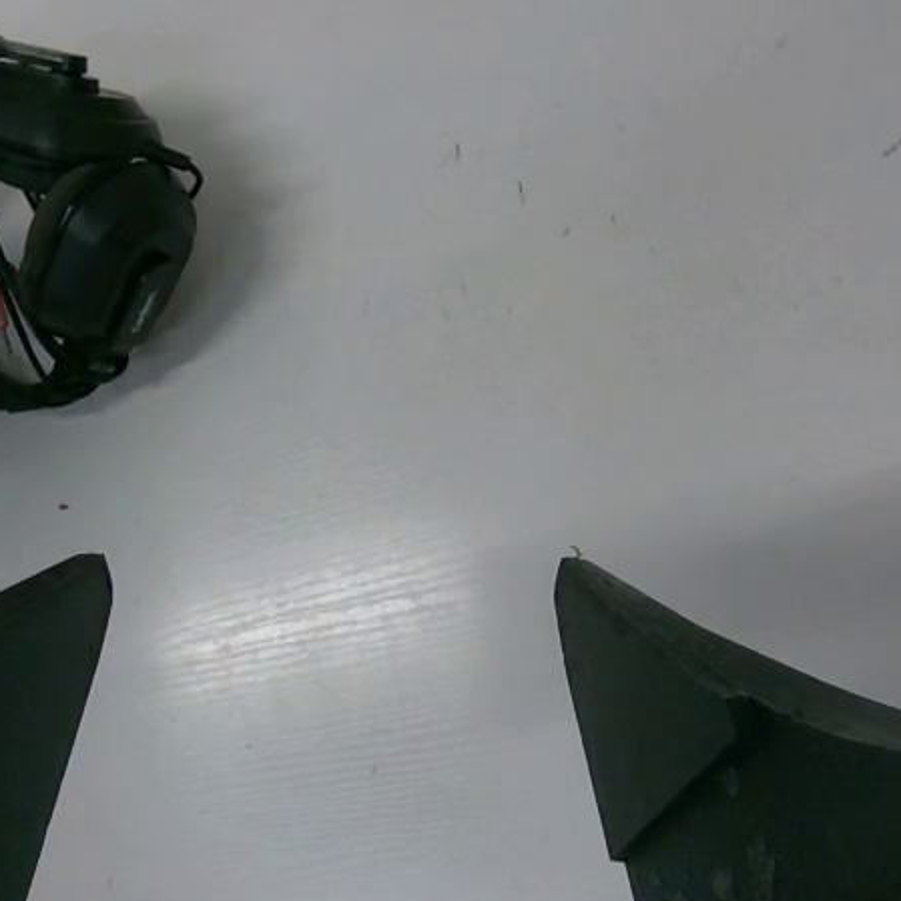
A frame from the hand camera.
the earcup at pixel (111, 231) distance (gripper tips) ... 23.1 centimeters
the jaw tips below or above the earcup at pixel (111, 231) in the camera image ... below
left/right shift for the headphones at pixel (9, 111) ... 14.2 centimeters to the left
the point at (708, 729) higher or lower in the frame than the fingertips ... lower
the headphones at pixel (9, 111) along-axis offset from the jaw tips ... 24.4 centimeters
